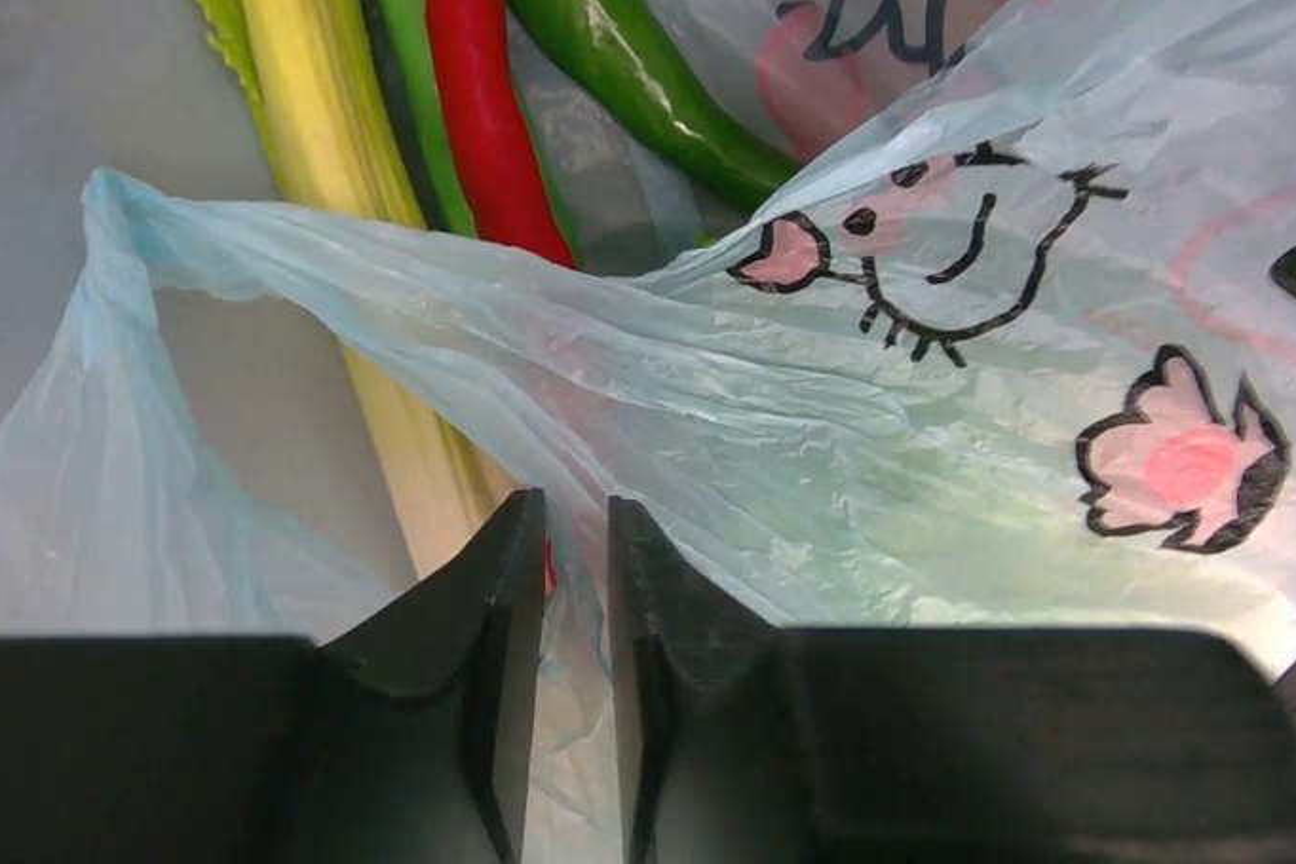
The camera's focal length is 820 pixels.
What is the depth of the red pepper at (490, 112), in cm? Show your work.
Physical size ≈ 1.8 cm
Edge pixels: (446, 123), (520, 105)
Apparent size = √((520 - 446)² + (123 - 105)²) = 76 px
Depth = focal length · physical size / apparent size = 820 · 1.8 / 76 = 19.4 cm
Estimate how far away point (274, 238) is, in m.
0.150
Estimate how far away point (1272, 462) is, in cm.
16.6
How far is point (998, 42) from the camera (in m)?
0.148
